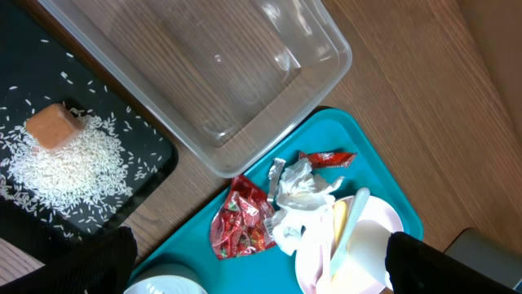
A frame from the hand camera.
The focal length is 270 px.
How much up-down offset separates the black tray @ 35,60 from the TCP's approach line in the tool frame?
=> Up by 3.4 cm.
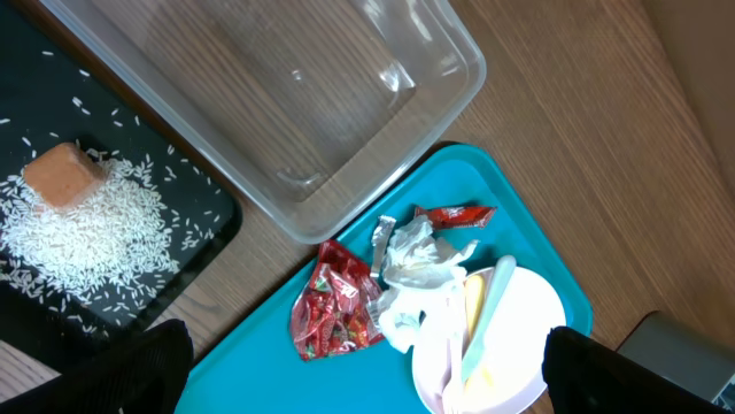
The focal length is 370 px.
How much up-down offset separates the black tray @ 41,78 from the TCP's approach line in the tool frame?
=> Up by 3.8 cm.
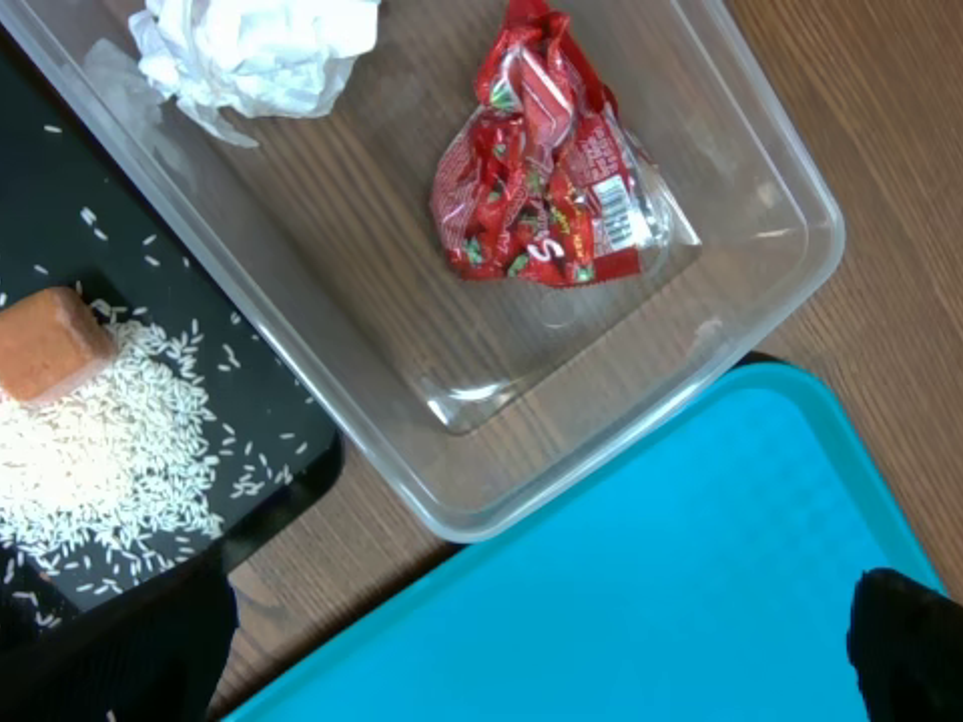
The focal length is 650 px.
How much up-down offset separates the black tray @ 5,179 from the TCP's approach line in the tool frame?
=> Up by 2.2 cm.
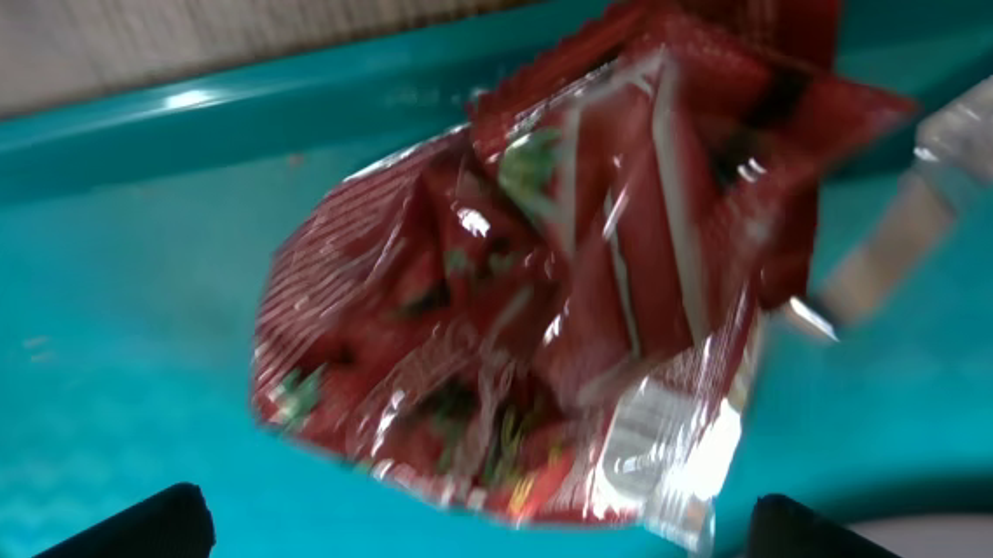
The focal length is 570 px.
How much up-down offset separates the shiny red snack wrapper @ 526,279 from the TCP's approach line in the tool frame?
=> Up by 3.9 cm.
